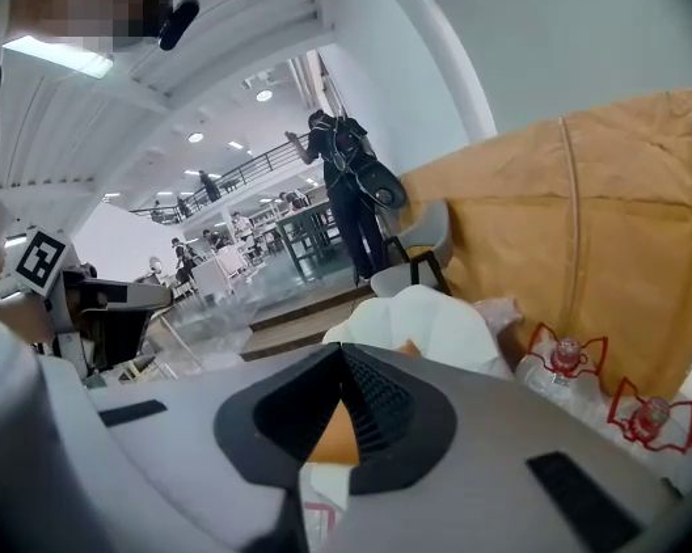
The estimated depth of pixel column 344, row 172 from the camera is 1447 millimeters.
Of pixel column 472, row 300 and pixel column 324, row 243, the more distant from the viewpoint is pixel column 324, row 243.
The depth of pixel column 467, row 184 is 747 millimeters.
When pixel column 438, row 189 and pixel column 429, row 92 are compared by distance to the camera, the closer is pixel column 429, row 92.
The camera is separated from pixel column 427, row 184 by 1106 millimeters.
